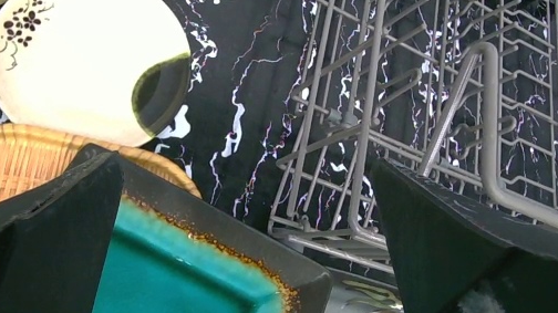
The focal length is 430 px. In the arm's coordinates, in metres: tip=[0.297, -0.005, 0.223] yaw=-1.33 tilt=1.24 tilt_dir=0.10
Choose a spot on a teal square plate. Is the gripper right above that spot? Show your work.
Teal square plate: at (187, 294)
Spot straight below the gripper: (157, 215)
Offset right in the picture ≈ 0.025 m
Offset up in the picture ≈ -0.053 m
Picture right, in the arm's axes = (cos(yaw), sin(yaw)) = (cos(-1.33), sin(-1.33)) = (0.238, -0.971)
Picture up, in the arm's axes = (-sin(yaw), cos(yaw)) = (0.971, 0.238)
Move = offset right × picture right + offset up × picture up = 0.025 × (0.238, -0.971) + (-0.053) × (0.971, 0.238) = (-0.046, -0.037) m
New position = tip + move = (0.297, -0.005) + (-0.046, -0.037) = (0.251, -0.042) m
Length of the move = √((-0.046)² + (-0.037)²) = 0.059 m
Lined up (within 0.02 m)? 0.059 ≥ 0.02, so no
